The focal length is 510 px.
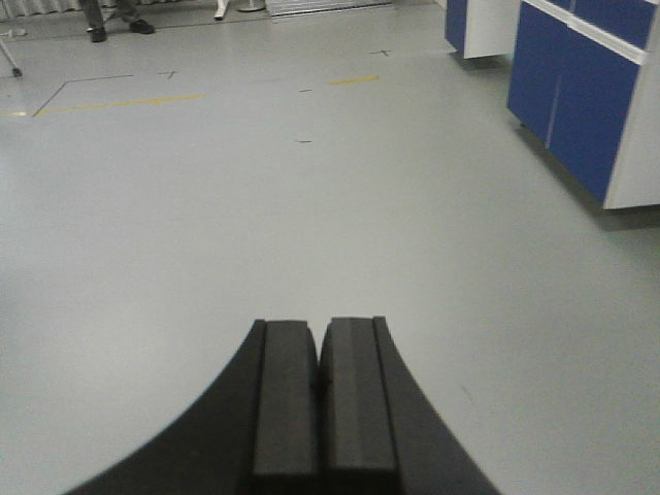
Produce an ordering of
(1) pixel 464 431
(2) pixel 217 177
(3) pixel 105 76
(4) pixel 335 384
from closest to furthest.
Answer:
(4) pixel 335 384 → (1) pixel 464 431 → (2) pixel 217 177 → (3) pixel 105 76

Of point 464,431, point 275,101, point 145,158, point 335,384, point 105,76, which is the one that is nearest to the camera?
point 335,384

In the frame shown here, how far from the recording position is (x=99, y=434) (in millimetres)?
1122

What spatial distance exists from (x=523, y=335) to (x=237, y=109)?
1.862m

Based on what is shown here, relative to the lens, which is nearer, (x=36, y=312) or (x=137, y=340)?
(x=137, y=340)

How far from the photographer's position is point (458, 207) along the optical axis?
67.71 inches

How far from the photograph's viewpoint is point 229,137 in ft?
7.711

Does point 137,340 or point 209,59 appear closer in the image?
point 137,340

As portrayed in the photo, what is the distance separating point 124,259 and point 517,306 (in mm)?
1188

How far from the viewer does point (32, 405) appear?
120.2 centimetres

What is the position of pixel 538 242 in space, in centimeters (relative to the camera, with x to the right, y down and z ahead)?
(65.8, 5.7, 152.6)

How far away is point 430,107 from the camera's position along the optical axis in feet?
7.939

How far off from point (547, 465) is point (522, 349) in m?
0.287

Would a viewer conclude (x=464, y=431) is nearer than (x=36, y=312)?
Yes

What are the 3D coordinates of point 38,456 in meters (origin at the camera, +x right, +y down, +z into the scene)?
(-0.596, 0.497, 1.091)

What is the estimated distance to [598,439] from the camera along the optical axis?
101.3cm

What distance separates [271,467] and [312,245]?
1.534 metres

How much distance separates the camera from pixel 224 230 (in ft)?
5.690

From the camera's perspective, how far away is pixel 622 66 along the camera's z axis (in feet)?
4.450

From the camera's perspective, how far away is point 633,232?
151.6cm

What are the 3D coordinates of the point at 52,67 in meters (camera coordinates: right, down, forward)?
(-1.819, -1.070, 3.507)

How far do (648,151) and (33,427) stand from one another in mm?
1682

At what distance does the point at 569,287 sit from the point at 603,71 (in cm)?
61.7
